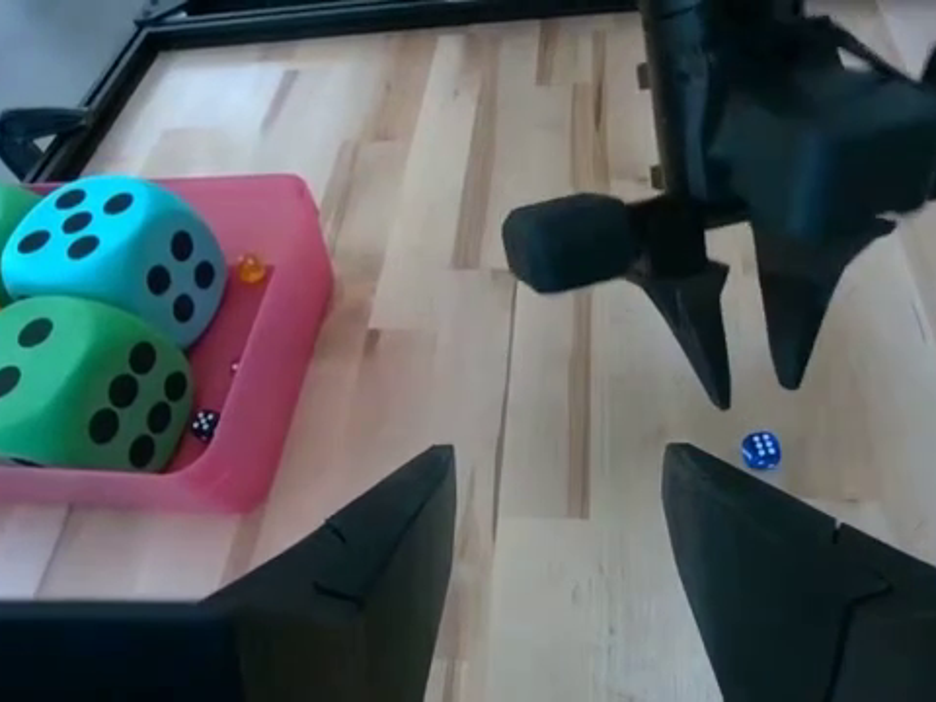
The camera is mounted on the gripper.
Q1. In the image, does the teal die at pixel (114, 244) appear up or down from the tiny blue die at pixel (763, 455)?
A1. up

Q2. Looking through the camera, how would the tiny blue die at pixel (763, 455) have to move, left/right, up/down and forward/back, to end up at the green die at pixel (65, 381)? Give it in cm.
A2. left by 31.2; up by 3.5; back by 1.4

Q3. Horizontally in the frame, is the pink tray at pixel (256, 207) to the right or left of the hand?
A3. left

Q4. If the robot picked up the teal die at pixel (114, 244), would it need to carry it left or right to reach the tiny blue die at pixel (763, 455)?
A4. right

